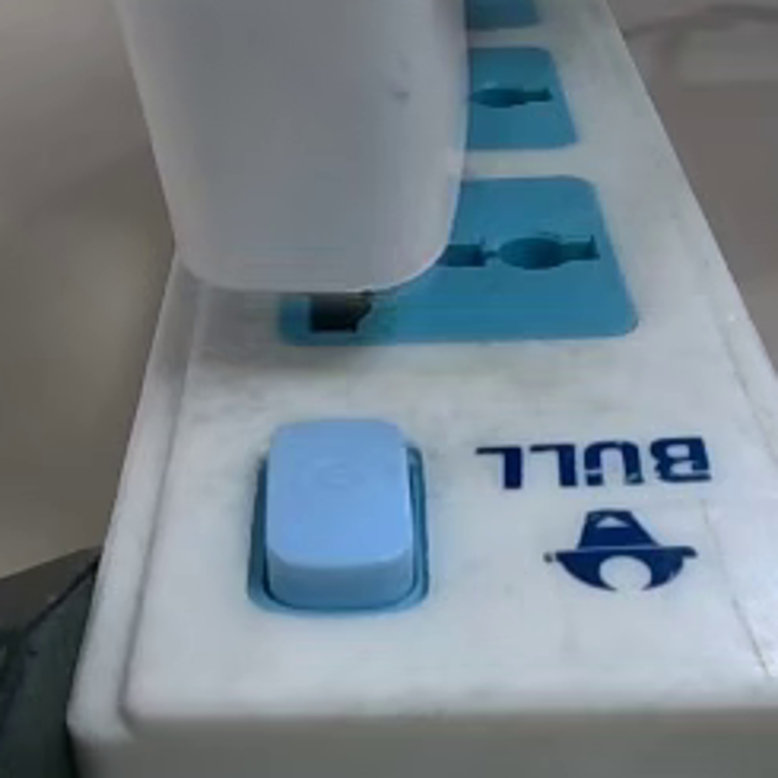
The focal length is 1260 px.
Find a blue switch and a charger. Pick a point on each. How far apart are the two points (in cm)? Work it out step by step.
Blue switch: at (335, 512), depth ≈ 9.3 cm
Charger: at (271, 23), depth ≈ 8.4 cm
Offset in the image plane ≈ 3.3 cm
Depth offset = 9.3 - 8.4 = 0.9 cm
Total distance = sqrt(offset in the image plane^2 + depth offset^2) = sqrt(3.3^2 + 0.9^2) = 3.4 cm
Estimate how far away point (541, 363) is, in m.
0.113
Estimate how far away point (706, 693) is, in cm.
8.4
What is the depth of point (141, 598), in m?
0.092
